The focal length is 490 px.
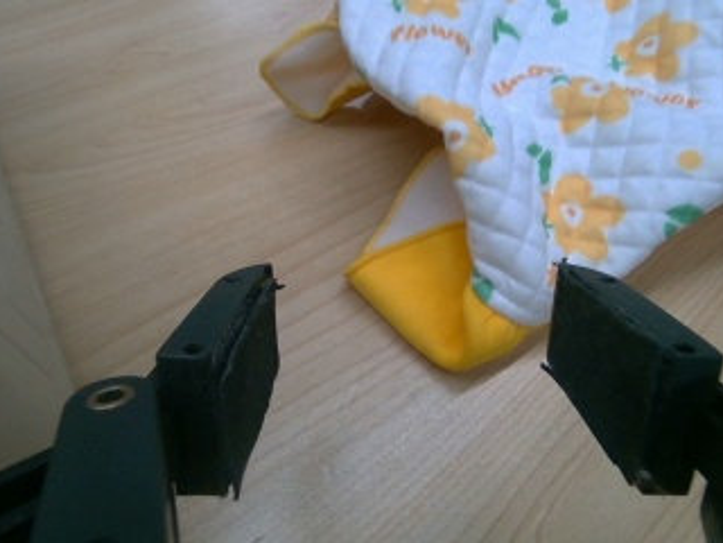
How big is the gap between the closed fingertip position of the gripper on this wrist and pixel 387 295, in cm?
5.6

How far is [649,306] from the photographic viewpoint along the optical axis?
8.0cm

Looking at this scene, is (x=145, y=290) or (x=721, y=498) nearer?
(x=721, y=498)

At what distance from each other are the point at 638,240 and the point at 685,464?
0.099 metres

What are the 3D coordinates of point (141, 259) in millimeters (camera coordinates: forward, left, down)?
(189, 85, -5)

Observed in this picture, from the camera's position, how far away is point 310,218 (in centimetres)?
20.1

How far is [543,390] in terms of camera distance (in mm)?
160

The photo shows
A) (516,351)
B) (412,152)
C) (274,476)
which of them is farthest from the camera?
(412,152)

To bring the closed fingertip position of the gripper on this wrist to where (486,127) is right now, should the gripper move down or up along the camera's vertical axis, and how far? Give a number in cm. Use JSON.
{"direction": "up", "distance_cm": 5.3}

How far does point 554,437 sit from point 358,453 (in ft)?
0.201

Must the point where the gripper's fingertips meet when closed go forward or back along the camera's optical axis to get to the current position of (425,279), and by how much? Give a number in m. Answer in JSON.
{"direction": "forward", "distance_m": 0.056}

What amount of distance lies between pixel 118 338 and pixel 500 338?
5.09 inches

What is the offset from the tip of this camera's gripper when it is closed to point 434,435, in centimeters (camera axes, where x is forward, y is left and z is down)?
(3.8, -1.3, 4.3)

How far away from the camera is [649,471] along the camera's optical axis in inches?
2.85

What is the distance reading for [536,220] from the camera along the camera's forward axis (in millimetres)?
154

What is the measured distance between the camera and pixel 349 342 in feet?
0.557

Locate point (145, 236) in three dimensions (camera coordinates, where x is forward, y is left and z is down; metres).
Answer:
(0.196, 0.086, -0.014)

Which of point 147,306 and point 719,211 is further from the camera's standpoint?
point 719,211

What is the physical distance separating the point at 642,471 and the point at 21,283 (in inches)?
6.90

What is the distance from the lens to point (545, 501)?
14.1 cm

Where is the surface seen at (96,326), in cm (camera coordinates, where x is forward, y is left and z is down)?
(17.3, 9.4, 2.0)

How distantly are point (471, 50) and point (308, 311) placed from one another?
0.365 feet

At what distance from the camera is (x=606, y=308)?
0.081 metres

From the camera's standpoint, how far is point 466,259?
17.3cm

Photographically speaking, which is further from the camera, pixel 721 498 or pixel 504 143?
pixel 504 143

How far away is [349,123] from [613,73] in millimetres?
113

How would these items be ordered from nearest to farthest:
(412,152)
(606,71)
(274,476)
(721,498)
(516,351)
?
(721,498), (274,476), (516,351), (606,71), (412,152)
